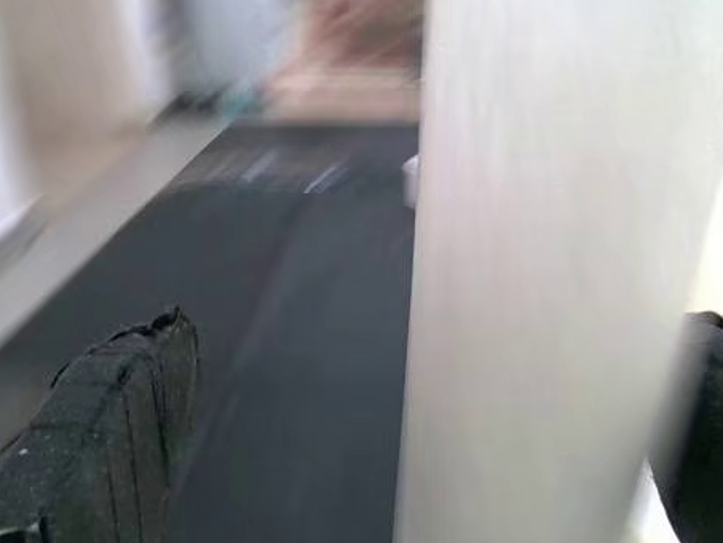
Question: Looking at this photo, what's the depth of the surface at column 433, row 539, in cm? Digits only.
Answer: 8.0

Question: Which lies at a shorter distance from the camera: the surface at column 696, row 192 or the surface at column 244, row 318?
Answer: surface at column 696, row 192

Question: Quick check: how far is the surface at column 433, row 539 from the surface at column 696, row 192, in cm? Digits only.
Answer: 5.0

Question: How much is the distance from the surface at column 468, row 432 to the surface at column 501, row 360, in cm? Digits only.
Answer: 1.0

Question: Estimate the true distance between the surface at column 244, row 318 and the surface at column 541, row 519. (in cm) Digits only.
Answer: 33.3

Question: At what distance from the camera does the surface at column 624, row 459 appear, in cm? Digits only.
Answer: 7.0

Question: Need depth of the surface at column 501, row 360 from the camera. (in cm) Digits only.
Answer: 7.0

